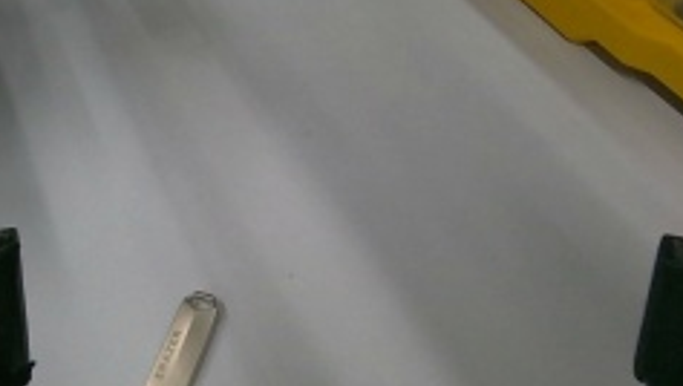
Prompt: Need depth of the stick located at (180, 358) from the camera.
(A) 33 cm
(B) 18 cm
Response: B

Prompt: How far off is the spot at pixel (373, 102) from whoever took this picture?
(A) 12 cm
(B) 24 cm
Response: B

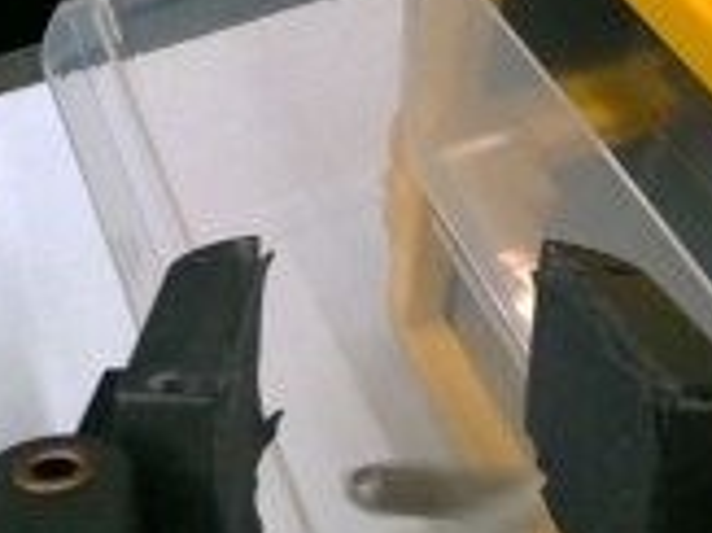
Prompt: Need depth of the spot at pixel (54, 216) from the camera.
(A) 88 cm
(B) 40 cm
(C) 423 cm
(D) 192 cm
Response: B

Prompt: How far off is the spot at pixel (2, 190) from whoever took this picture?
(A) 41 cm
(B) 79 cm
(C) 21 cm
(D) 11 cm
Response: A

